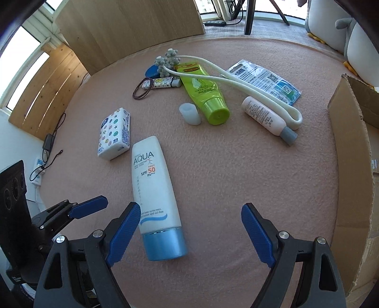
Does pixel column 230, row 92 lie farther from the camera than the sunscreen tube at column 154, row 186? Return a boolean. True
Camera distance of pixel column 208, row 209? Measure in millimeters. Maybe 142 millimeters.
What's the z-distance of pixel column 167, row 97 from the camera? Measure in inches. Roughly 8.4 inches from the viewpoint.
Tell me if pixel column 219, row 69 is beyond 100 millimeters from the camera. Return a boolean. True
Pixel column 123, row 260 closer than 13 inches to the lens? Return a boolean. True
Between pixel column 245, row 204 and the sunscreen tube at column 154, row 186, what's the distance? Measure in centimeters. Around 8.7 centimeters.
